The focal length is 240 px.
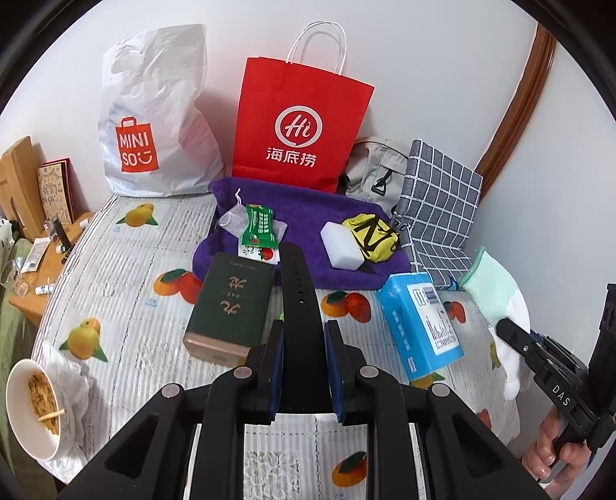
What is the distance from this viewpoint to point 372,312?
1.177 ft

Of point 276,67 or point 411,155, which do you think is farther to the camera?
point 411,155

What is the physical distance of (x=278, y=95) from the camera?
323 mm

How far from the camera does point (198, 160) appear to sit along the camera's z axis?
14.03 inches

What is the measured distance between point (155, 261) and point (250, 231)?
0.518 ft

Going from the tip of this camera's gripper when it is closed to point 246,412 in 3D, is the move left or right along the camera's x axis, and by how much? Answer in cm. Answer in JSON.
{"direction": "left", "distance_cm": 1.8}

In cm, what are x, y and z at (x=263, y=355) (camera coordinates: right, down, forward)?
(-1.6, 3.5, 8.8)

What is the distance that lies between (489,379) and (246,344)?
467 millimetres

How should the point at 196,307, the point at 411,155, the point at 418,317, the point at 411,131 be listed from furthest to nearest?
1. the point at 411,131
2. the point at 411,155
3. the point at 418,317
4. the point at 196,307

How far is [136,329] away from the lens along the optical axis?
9.47 inches

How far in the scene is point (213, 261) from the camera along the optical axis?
0.27 metres

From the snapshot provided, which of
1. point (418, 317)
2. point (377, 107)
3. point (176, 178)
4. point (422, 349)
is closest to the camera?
point (422, 349)

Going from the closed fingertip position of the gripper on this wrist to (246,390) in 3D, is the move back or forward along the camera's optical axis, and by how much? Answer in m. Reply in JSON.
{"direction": "back", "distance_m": 0.059}

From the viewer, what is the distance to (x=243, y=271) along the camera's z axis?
268 millimetres

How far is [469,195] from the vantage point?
1.559ft

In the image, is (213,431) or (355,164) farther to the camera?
(355,164)

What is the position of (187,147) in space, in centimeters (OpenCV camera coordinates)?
(-19.0, -19.4, 31.5)

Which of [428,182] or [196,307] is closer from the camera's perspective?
[196,307]

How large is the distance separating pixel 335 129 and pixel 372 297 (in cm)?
31.0

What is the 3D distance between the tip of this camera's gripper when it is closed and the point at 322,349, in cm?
2.9

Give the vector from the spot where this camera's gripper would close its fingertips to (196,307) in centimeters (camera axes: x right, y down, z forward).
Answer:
(-11.2, 0.8, 9.6)

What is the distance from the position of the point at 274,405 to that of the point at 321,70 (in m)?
0.44

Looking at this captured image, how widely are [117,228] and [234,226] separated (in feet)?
0.73

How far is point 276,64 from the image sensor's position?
27.9 centimetres

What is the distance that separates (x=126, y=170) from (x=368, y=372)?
1.502ft

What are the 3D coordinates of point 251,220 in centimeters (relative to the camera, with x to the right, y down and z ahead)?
(-8.7, -7.7, 37.8)

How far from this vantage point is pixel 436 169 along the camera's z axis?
16.49 inches
